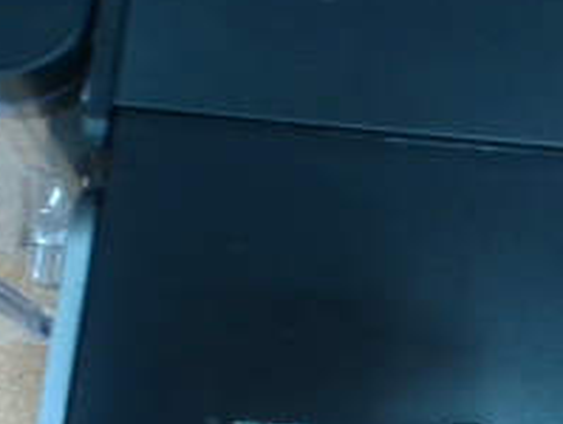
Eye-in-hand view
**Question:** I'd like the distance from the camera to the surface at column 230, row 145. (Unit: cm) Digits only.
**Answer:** 18.3

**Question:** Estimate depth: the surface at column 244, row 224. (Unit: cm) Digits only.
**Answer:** 17.8

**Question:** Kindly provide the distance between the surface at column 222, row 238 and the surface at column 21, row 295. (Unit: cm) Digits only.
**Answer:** 10.6

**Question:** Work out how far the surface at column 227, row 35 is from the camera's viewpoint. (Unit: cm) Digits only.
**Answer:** 19.0

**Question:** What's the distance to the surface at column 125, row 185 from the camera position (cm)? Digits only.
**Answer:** 17.9

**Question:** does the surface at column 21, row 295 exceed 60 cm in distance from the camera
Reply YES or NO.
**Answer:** NO

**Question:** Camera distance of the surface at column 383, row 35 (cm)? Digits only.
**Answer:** 19.3

